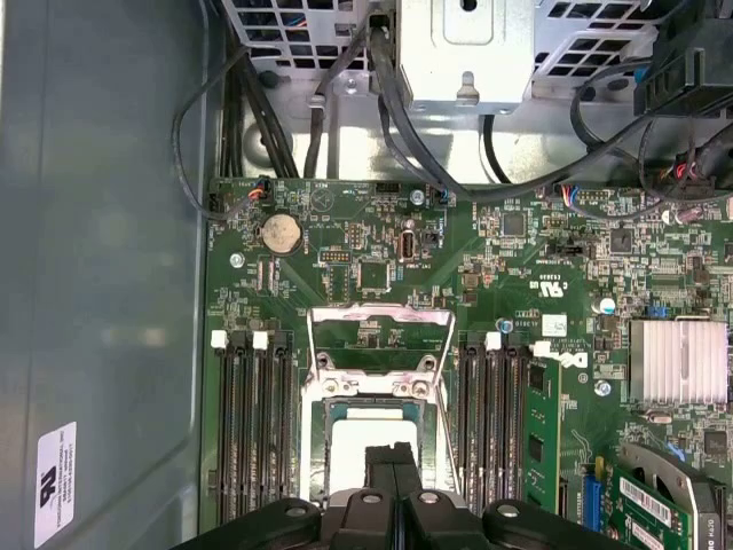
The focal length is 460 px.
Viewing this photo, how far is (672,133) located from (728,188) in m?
0.044

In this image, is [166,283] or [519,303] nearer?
[166,283]

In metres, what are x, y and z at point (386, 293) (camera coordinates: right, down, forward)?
(0.012, 0.007, 0.240)

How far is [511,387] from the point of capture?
0.767 feet

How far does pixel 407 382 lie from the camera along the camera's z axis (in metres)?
0.232

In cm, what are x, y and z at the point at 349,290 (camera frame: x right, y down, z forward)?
(-0.7, 0.6, 24.0)

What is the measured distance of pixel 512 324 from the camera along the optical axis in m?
0.239

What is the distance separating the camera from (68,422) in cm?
13.3

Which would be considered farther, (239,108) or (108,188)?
(239,108)

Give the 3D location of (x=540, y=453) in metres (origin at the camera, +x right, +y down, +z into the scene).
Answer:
(0.085, 0.084, 0.218)

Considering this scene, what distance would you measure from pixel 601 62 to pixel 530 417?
0.613 ft

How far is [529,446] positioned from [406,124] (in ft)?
0.542

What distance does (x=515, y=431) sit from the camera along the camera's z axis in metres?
0.233

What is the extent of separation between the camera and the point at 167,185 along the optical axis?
0.197 m

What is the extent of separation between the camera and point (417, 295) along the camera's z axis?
0.240 metres

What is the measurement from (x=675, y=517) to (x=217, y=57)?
0.977ft

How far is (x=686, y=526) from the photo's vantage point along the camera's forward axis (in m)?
0.170

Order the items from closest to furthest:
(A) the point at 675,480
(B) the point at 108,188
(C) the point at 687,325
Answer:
(B) the point at 108,188
(A) the point at 675,480
(C) the point at 687,325

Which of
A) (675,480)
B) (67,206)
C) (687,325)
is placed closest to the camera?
(67,206)

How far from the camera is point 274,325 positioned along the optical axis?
238 millimetres

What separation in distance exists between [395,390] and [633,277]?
0.141 metres

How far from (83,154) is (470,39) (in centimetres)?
13.4

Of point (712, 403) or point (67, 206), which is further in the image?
point (712, 403)
